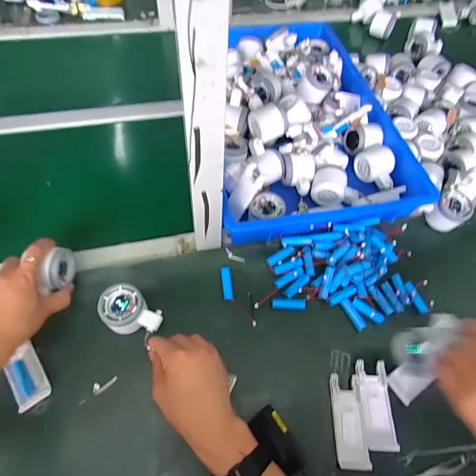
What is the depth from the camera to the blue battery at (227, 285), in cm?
51.6
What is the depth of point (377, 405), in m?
0.439
